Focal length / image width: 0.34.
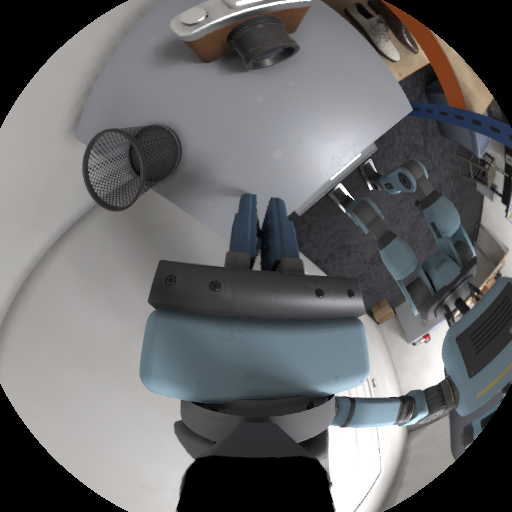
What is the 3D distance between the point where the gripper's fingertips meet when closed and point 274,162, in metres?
0.115

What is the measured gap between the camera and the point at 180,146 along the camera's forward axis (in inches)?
6.72

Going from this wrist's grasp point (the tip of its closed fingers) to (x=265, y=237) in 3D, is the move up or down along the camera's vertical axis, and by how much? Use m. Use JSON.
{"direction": "down", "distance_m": 0.019}

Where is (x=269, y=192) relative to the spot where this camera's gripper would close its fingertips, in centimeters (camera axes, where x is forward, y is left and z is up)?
(9.8, -1.6, 5.6)

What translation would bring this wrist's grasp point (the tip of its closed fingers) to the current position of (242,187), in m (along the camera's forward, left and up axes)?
(0.092, 0.020, 0.062)

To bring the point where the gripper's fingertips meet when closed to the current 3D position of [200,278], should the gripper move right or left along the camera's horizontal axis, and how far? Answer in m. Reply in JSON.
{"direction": "left", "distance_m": 0.023}

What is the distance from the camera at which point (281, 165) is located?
0.201 meters

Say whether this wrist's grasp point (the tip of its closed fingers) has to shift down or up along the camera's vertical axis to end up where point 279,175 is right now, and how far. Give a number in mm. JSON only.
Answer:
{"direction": "up", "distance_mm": 75}

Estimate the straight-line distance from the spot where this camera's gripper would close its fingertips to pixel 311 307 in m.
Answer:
0.084

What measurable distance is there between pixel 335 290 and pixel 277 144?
0.190m

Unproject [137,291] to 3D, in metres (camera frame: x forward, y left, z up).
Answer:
(0.342, 0.286, -0.086)

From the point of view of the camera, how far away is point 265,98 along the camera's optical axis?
142mm

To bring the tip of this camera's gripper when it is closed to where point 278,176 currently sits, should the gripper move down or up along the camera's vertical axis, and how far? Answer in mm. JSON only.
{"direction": "up", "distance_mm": 74}

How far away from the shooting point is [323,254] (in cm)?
148.1

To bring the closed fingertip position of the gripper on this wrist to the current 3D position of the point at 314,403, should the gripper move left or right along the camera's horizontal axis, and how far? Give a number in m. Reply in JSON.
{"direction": "right", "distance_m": 0.019}

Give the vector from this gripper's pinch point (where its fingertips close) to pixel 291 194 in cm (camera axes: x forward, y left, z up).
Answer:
(10.0, -4.8, 5.5)

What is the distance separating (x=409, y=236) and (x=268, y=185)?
2015 mm

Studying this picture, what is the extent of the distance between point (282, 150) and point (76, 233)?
19.92 inches

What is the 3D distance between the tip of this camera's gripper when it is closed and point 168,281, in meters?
0.087

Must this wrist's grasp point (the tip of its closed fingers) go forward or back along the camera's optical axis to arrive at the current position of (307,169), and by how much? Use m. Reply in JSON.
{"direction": "forward", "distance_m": 0.076}
